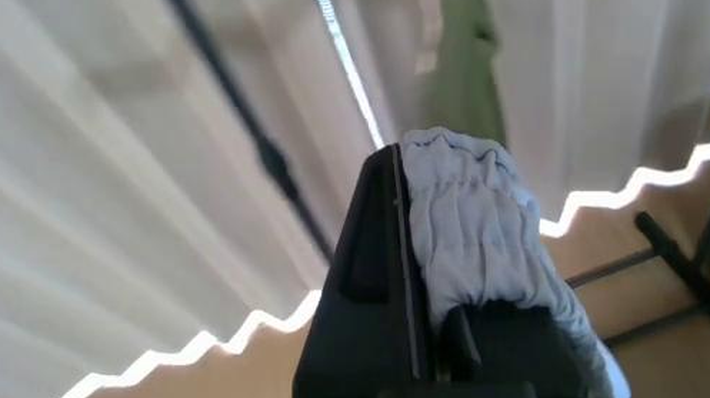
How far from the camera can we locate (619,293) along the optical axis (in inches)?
44.06

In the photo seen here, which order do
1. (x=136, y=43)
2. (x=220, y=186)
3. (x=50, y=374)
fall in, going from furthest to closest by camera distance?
1. (x=50, y=374)
2. (x=220, y=186)
3. (x=136, y=43)

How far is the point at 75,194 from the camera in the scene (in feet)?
2.715

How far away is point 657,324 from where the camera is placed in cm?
105.0

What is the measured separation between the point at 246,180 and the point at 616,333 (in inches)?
35.88

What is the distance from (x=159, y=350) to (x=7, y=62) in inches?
33.95

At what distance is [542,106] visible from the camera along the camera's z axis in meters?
0.915

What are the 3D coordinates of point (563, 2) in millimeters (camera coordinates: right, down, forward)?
(357, -337, 757)

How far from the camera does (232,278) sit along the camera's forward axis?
3.622 feet

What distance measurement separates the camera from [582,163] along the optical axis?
1074 mm

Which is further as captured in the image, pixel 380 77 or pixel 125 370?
pixel 125 370

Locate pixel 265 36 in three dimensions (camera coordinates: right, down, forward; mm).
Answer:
(-134, -247, 698)

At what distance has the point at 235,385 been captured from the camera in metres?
1.298

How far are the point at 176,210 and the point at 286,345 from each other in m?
0.589

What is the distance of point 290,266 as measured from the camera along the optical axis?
1118 mm

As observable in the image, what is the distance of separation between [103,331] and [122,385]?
34.9 cm

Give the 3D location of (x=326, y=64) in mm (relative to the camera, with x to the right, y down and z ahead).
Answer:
(-45, -219, 748)

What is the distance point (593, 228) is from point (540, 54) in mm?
620

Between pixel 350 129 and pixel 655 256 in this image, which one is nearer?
pixel 350 129

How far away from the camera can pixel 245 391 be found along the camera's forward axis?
4.188 feet

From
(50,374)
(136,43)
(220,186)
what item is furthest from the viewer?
(50,374)

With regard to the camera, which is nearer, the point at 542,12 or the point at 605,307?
the point at 542,12

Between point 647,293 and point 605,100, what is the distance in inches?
19.79
